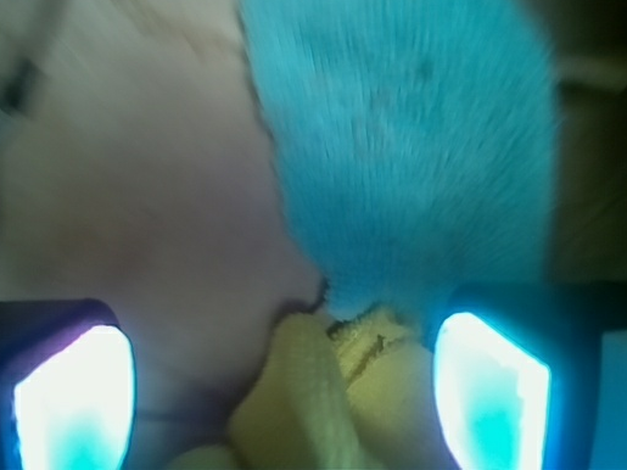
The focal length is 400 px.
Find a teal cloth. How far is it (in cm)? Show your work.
Position in the image: (406, 93)
Edge pixels: (266, 121), (547, 53)
Span in the image = √((547 − 266)² + (121 − 53)²) = 289 px
Real span ≈ 7.4 cm
Depth = focal length × real span / span in the image = 400 × 7.4 / 289 = 10.2 cm
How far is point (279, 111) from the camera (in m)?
0.102
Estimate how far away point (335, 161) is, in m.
0.102
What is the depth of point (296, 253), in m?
0.109
